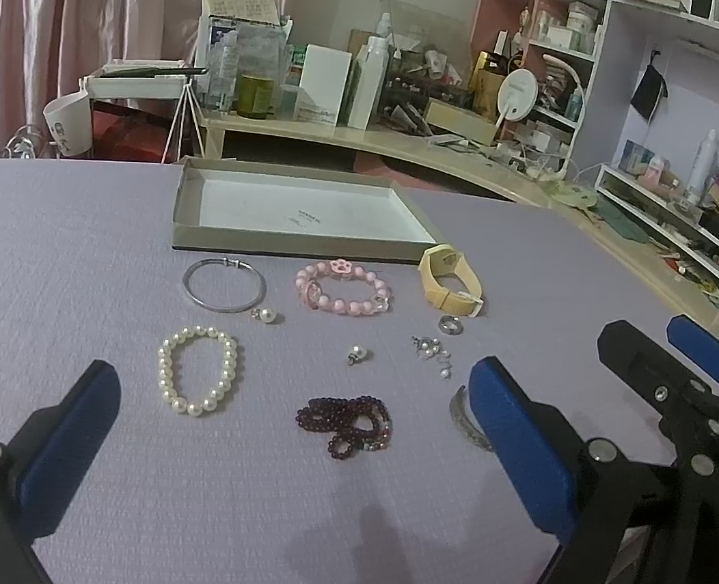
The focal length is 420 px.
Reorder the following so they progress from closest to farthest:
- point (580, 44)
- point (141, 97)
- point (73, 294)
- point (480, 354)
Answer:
point (73, 294), point (480, 354), point (141, 97), point (580, 44)

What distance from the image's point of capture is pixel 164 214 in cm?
41.5

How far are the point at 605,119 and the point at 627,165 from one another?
152mm

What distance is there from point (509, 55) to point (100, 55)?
4.526 feet

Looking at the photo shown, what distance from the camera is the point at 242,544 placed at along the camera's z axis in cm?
18.0

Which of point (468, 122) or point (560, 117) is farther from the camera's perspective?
point (468, 122)

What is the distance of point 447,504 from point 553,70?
1313 mm

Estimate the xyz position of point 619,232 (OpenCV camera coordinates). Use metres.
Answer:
(0.641, -0.123, 0.876)

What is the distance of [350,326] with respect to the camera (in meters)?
0.35

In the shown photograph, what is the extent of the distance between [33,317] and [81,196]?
220 mm

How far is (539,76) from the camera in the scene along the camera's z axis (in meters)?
1.12

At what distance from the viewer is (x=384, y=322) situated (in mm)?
364

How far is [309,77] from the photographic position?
2.914 ft

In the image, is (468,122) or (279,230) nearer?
(279,230)

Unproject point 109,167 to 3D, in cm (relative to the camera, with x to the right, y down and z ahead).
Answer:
(-33.6, -16.5, 47.8)

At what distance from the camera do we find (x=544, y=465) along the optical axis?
77 millimetres

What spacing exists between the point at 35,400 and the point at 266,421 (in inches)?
5.90

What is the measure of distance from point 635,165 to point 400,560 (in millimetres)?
1129

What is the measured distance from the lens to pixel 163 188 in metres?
0.47

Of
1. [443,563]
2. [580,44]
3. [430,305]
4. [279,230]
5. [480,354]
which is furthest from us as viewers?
[580,44]

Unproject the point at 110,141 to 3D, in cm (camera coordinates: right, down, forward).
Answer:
(-50.2, -30.1, 70.5)

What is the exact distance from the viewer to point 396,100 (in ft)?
3.77

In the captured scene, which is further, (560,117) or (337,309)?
(560,117)
